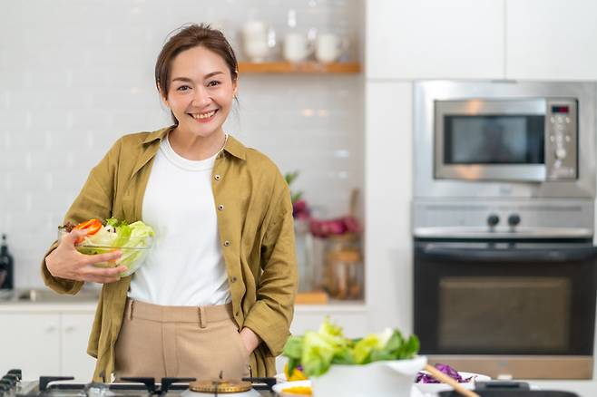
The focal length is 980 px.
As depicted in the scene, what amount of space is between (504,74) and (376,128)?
62 centimetres

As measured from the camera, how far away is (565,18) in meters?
4.38

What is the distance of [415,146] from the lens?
437 cm

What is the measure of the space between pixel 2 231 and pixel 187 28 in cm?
267

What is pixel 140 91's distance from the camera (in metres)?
4.96

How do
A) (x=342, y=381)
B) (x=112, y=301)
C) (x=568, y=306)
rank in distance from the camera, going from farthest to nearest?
(x=568, y=306), (x=112, y=301), (x=342, y=381)

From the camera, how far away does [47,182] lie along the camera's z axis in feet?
16.3

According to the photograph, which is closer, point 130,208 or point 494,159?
point 130,208

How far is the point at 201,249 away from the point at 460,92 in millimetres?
2130

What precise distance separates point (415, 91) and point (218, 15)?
1.17 meters

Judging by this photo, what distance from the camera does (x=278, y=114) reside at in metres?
4.97

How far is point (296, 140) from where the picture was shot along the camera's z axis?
497cm

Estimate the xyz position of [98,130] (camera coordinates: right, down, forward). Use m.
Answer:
(-1.01, -0.35, 4.95)

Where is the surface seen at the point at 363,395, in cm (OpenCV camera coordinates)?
(12, 35, 176)

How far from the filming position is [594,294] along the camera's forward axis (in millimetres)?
4320

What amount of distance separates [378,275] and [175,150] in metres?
1.91

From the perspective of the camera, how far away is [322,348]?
69.2 inches

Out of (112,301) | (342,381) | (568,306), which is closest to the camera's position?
(342,381)

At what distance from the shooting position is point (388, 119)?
14.4ft

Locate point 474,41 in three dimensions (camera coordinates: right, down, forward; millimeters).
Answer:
(778, -697, 4355)

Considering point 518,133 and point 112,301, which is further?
point 518,133

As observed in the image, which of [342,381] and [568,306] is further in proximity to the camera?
[568,306]

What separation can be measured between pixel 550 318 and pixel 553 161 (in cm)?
69
